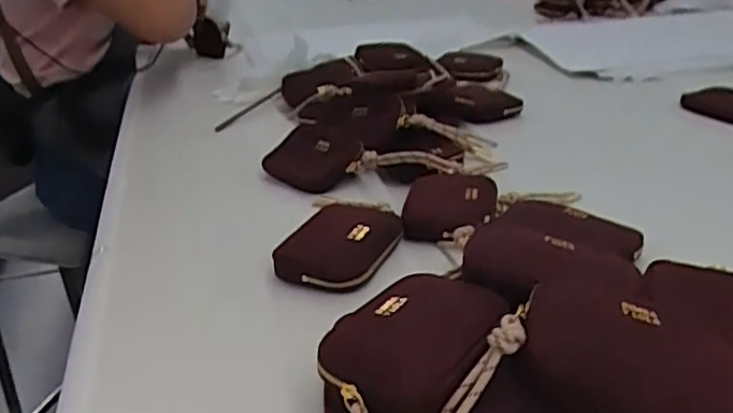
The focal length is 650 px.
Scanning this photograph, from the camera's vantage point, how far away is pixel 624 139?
938mm

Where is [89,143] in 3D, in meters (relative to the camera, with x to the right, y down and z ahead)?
(-0.433, -0.098, 1.014)

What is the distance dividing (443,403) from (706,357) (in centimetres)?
14.6

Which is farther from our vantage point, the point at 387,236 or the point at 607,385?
the point at 387,236

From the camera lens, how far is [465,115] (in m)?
0.824

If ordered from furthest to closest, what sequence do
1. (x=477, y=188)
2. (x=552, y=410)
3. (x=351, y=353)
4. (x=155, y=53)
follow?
(x=155, y=53)
(x=477, y=188)
(x=351, y=353)
(x=552, y=410)

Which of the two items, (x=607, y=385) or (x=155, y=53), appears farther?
(x=155, y=53)

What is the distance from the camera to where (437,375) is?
0.349 meters

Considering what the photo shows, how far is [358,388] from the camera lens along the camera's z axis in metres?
0.349

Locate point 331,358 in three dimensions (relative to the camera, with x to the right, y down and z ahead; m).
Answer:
(-0.020, 0.088, 0.377)

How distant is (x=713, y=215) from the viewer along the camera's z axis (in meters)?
0.926

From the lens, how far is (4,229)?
114.5 cm

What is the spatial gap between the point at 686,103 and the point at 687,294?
0.538 m

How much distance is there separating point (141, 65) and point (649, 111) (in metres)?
0.779

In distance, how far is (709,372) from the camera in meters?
0.346

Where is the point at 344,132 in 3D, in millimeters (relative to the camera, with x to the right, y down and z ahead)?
(-26, -85, 752)

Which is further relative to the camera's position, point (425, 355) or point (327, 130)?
point (327, 130)

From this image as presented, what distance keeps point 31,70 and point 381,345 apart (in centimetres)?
80.8

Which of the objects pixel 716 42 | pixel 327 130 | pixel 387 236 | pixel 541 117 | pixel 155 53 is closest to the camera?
pixel 387 236

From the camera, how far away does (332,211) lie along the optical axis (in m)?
0.571

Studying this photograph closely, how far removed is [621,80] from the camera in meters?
0.999

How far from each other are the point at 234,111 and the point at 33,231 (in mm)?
455

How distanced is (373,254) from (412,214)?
85 mm
